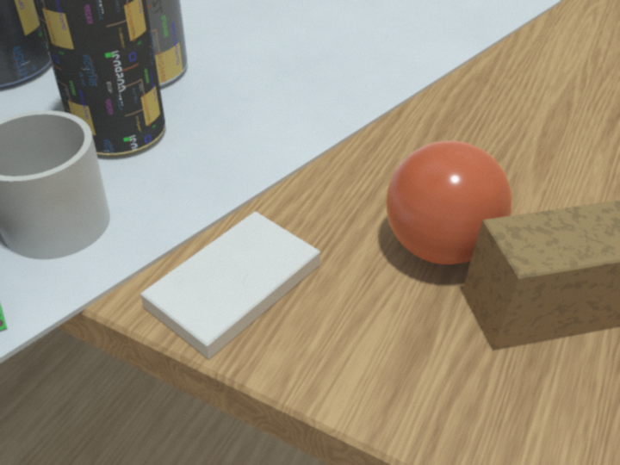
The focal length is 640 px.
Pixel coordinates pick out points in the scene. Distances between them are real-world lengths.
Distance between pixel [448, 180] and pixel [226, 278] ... 4.1 in
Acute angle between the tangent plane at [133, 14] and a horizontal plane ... 90°
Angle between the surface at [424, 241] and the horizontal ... 88°
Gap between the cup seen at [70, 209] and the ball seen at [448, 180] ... 5.3 in
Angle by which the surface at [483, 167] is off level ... 23°
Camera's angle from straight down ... 46°
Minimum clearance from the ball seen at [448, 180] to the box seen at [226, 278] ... 1.4 in
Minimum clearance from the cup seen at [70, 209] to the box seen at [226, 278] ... 1.8 in
